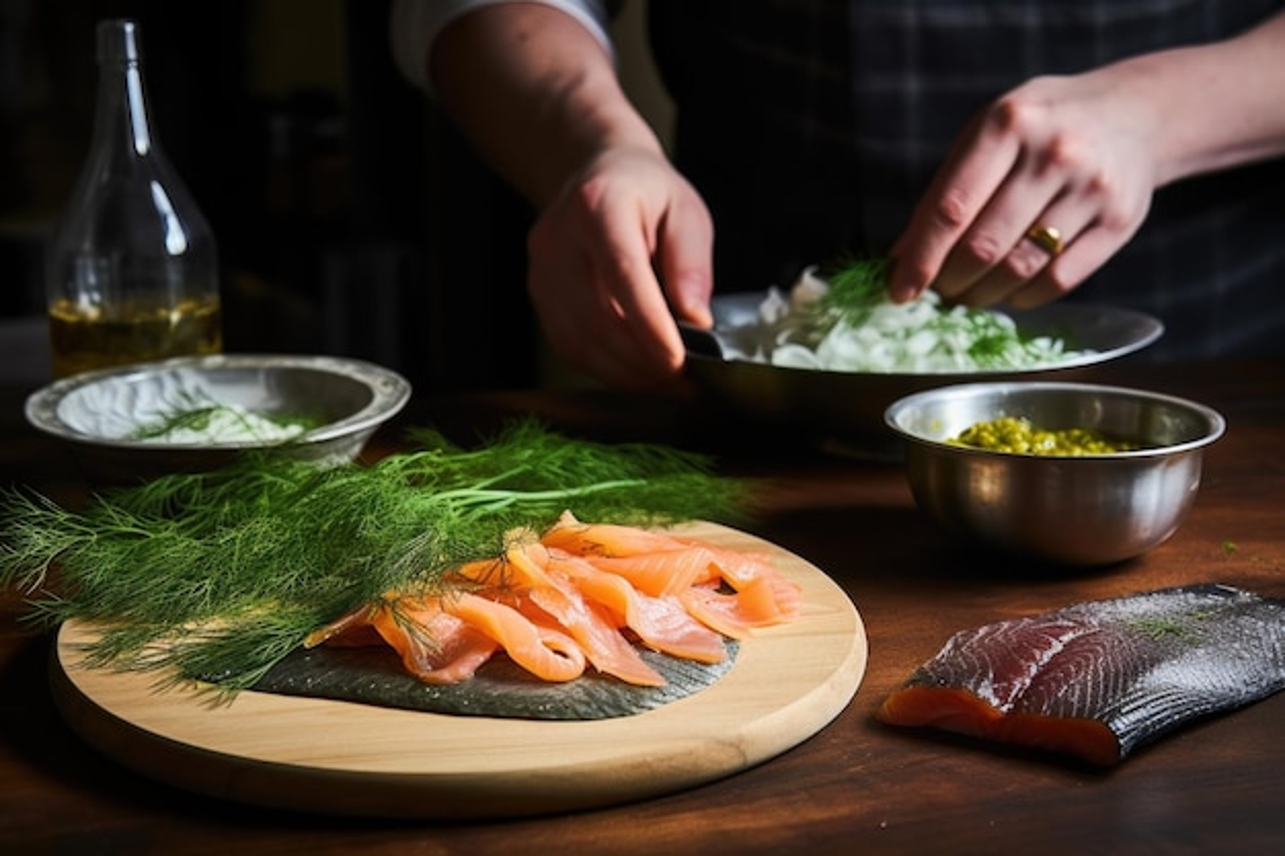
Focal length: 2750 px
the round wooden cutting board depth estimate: 0.940 meters.
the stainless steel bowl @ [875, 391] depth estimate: 1.241 meters.
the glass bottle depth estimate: 1.333 meters.
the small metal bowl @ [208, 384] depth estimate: 1.290 meters.
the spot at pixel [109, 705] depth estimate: 0.964 meters.
